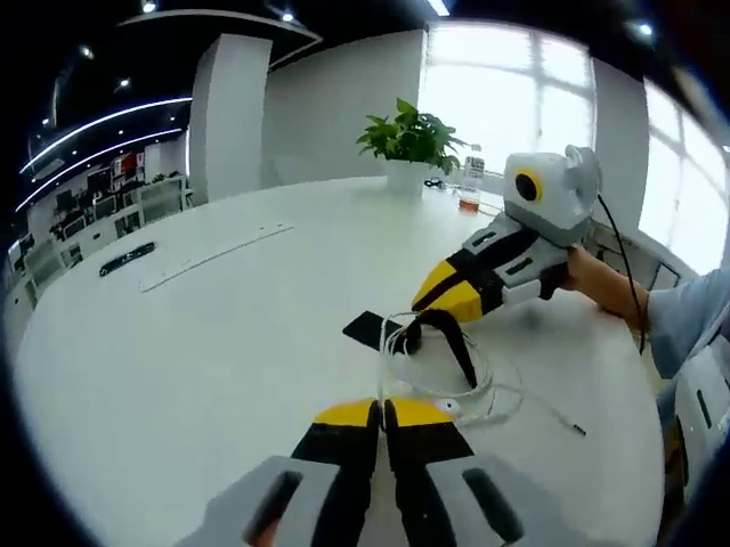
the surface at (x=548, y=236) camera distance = 0.154 meters
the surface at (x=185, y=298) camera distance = 0.203 meters
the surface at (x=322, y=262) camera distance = 0.293 meters
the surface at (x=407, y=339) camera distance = 0.173 meters
